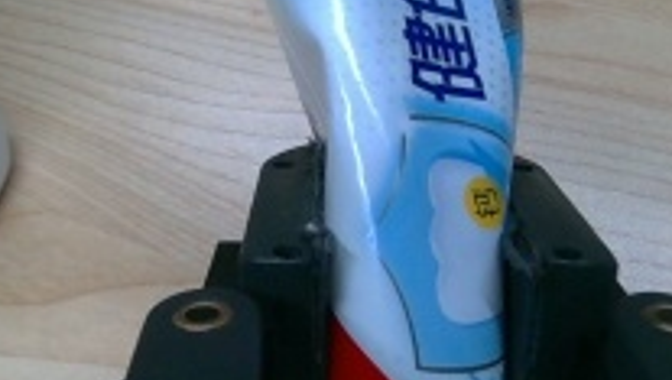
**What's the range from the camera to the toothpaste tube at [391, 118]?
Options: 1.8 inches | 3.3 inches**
3.3 inches

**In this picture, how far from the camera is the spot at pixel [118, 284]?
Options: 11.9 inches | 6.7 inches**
6.7 inches

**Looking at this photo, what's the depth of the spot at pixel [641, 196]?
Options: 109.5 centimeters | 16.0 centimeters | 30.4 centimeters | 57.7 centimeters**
16.0 centimeters

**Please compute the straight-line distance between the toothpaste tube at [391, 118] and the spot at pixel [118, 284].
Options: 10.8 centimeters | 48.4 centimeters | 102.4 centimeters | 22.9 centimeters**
10.8 centimeters

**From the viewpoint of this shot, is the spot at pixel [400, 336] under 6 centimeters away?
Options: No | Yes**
No

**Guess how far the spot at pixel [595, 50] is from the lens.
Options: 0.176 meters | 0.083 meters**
0.176 meters

